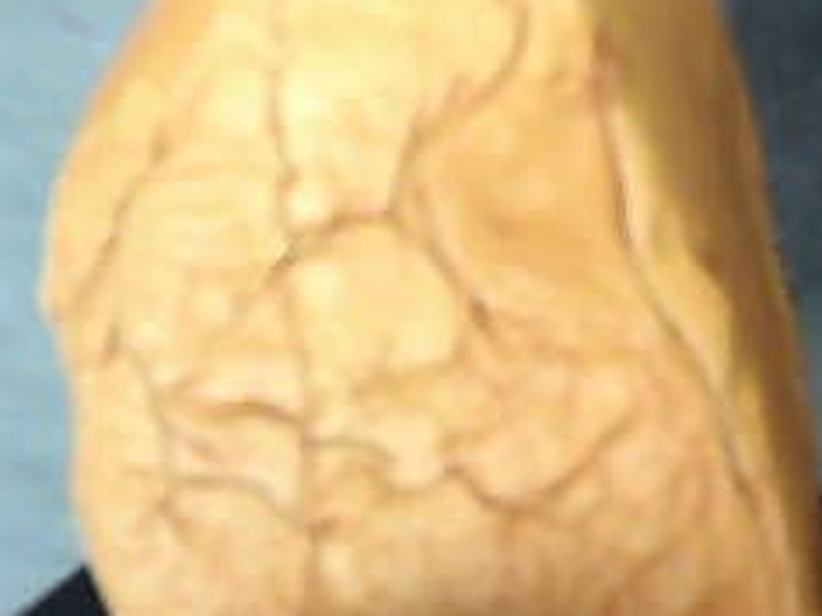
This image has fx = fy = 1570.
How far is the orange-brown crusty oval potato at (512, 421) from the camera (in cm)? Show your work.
Real size ~ 4.7 cm
Endpoints: (73, 491), (802, 376)
Apparent size = sqrt((802 - 73)**2 + (491 - 376)**2) = 738 px
Depth = focal length * real size / apparent size = 1570 * 4.7 / 738 = 10.0 cm
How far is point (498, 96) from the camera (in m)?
0.097
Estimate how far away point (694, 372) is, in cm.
9.4
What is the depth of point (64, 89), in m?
0.192
